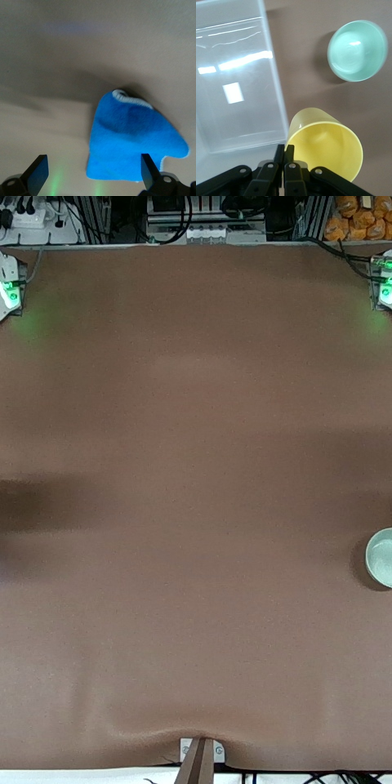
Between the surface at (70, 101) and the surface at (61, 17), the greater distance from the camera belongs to the surface at (70, 101).
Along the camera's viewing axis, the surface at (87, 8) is 113 mm out.
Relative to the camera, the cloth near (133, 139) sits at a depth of 163 mm.
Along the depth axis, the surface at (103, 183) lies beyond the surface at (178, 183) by 241 mm.
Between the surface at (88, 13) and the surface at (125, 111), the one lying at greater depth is the surface at (125, 111).
